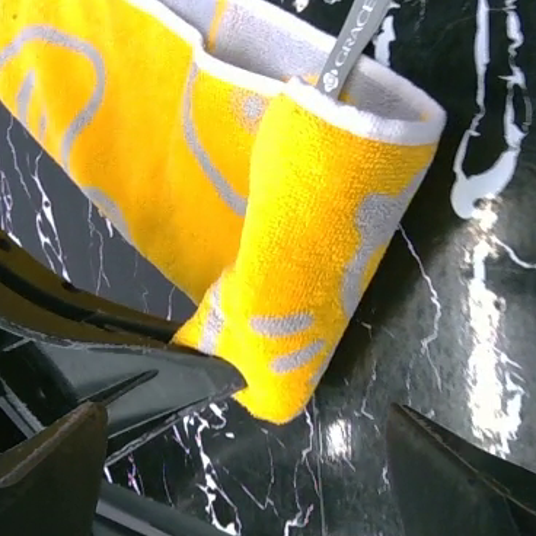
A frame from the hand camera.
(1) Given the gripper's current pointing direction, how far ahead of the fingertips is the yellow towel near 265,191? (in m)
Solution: 0.075m
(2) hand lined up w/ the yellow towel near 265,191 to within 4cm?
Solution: Yes
